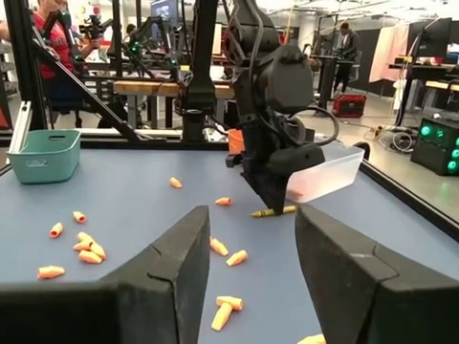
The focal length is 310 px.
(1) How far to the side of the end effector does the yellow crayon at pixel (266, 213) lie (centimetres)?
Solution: Right: 6 cm.
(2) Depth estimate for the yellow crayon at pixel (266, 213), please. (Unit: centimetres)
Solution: 47 cm.
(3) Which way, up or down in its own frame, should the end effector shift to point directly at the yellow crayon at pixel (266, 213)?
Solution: Down.
